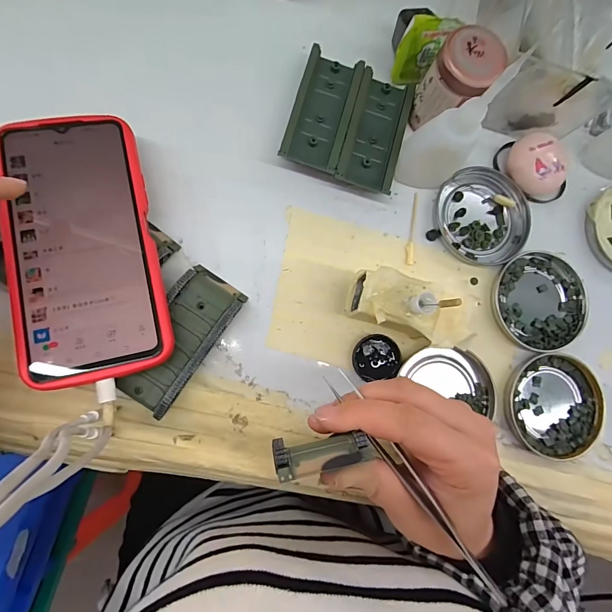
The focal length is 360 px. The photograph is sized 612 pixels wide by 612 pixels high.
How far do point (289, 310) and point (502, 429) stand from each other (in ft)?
0.616

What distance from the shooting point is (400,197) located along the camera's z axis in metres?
0.290

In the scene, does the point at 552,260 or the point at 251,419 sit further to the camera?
the point at 552,260

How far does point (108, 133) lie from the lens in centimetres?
23.8

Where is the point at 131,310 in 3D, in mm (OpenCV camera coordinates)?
(-105, 3, 219)

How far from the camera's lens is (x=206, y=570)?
0.590ft

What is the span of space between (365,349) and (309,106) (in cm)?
19.2

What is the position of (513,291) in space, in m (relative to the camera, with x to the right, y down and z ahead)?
(0.167, -0.012, 0.292)

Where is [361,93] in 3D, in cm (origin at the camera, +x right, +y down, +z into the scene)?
(4.3, -16.3, 27.8)

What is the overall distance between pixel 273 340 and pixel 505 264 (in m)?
0.195

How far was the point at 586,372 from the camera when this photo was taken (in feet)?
0.940

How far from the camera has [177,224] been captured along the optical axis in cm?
26.4

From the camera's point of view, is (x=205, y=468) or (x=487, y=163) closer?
(x=205, y=468)

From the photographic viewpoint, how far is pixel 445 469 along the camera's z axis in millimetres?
171

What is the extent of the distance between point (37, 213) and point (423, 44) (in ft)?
0.957

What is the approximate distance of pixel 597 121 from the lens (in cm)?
32.1

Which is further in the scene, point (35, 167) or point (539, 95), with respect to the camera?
point (539, 95)

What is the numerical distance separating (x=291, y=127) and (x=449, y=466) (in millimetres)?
242

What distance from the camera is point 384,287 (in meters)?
0.241

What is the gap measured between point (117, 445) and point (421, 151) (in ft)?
0.935

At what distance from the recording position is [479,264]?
0.290m
